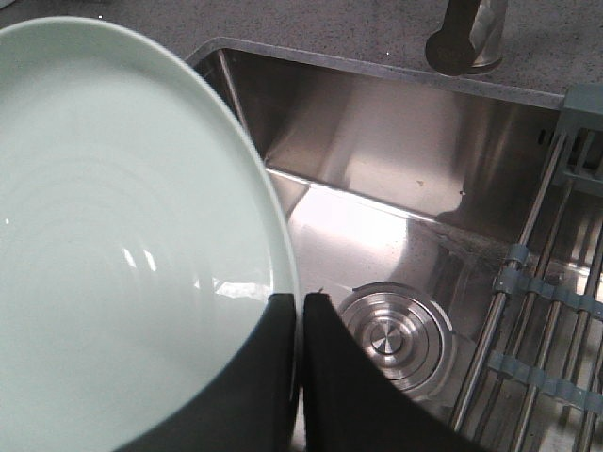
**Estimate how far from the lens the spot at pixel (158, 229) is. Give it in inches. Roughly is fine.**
6

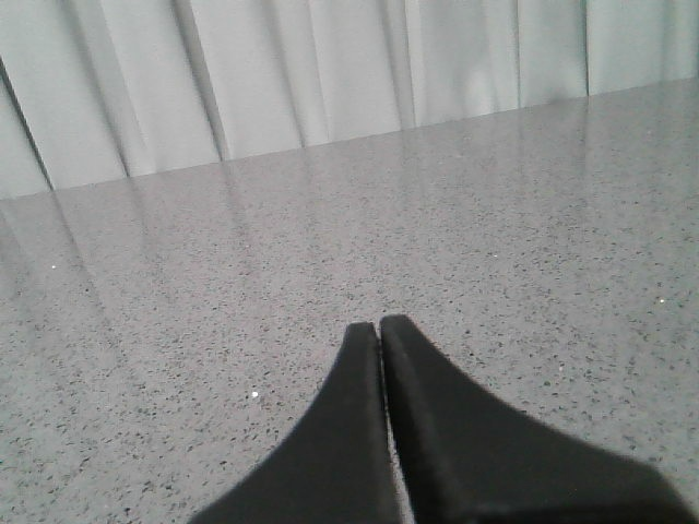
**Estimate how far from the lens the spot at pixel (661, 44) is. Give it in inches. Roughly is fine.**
27

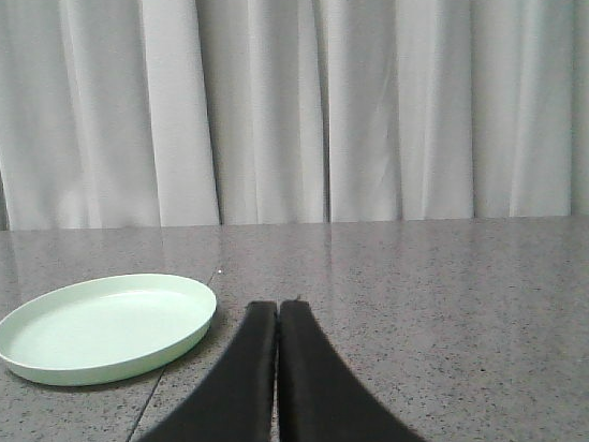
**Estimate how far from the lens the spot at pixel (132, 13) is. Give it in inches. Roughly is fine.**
30

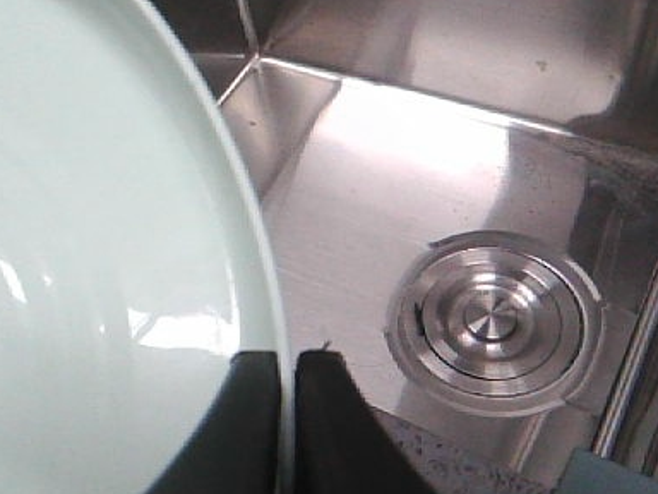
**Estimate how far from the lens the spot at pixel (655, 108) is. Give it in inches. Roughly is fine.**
23

